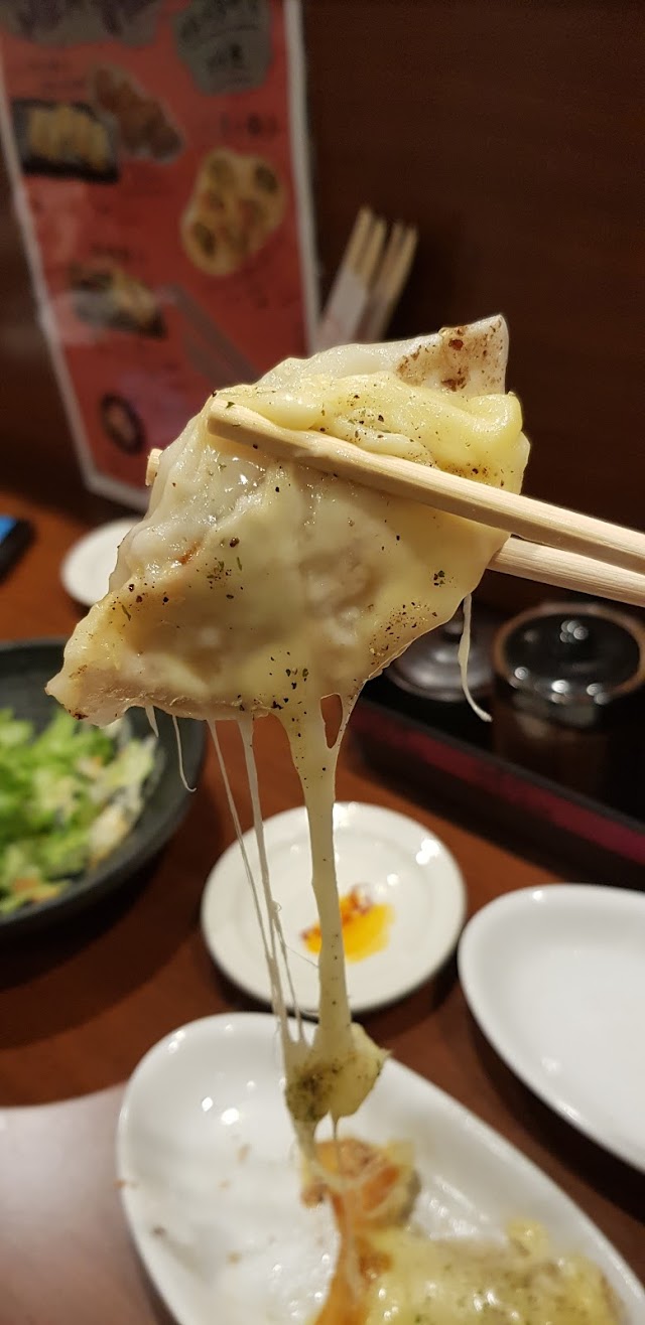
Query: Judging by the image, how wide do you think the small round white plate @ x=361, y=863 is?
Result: It's about 4.1 inches across.
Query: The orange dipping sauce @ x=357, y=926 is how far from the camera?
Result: It's roughly 19.4 inches from the lens.
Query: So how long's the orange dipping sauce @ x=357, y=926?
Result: I'd say 1.4 inches.
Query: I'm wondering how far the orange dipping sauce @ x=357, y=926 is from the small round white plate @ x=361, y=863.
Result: I'd say 1.4 inches.
